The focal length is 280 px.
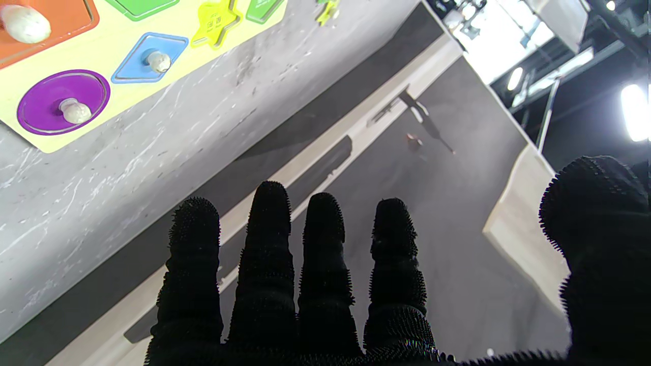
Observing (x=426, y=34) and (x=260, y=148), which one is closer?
(x=260, y=148)

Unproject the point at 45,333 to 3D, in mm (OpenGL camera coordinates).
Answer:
(-367, -196, -362)

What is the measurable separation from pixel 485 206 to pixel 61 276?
1.01 m

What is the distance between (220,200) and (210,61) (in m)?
0.34

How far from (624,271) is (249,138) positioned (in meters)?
0.54

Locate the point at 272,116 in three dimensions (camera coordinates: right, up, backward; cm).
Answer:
(-9.4, 13.7, -54.4)

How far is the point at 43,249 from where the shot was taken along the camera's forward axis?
0.27m

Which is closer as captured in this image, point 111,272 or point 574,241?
point 574,241

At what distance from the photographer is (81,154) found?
21.0 cm

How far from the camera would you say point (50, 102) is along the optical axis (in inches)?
5.94

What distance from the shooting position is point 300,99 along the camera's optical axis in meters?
0.62

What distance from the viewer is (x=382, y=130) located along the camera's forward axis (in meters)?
0.79

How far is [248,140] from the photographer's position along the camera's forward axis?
1.774ft

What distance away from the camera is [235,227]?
54.0 cm

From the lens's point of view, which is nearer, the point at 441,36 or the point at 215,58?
the point at 215,58

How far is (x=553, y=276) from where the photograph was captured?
0.95m

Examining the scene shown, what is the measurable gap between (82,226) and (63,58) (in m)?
0.23

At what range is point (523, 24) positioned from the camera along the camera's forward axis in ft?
10.82

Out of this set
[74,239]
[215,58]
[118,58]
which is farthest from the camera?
[74,239]

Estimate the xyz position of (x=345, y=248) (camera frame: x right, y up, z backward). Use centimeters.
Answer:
(5.5, -14.3, -63.6)

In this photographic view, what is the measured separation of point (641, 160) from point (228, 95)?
388.0 centimetres

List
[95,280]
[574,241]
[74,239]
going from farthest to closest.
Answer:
[95,280], [74,239], [574,241]

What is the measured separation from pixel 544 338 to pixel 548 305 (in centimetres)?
10.9
